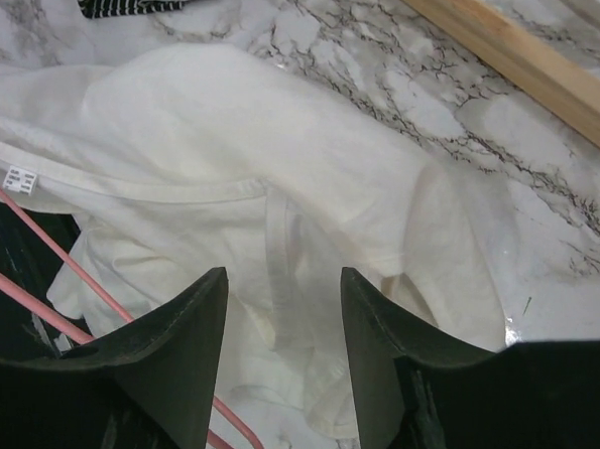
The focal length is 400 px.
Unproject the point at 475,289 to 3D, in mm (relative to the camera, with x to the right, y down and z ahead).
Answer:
(111, 41, 249)

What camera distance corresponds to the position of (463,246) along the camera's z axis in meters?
0.24

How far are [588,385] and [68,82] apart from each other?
0.33 m

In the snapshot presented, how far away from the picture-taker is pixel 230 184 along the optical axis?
0.769 feet

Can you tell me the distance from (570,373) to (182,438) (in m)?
0.08

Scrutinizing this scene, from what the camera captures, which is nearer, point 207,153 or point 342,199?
point 342,199

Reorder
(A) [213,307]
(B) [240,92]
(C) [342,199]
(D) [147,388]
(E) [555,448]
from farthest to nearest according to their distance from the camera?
(B) [240,92]
(C) [342,199]
(A) [213,307]
(D) [147,388]
(E) [555,448]

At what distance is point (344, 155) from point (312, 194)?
0.090ft

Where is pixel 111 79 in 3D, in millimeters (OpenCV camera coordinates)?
(-132, -102, 274)

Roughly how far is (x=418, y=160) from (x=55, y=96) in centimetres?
24.7

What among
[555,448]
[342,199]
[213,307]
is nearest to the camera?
[555,448]

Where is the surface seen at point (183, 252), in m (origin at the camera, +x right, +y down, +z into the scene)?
(-0.074, 0.017, 0.250)

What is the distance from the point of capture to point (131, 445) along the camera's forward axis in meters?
0.07

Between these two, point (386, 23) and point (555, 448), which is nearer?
point (555, 448)

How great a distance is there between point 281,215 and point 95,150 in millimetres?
134

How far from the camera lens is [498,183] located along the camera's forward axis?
0.28 m

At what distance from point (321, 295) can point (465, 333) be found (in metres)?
0.11

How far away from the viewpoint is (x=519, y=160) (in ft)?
0.90

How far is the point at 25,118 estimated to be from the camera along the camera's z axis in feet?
0.84

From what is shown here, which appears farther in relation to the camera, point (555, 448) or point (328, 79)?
point (328, 79)

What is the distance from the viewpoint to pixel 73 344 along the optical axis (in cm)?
34.7

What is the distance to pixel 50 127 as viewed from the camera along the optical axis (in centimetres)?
26.3

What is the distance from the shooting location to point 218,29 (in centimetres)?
34.5
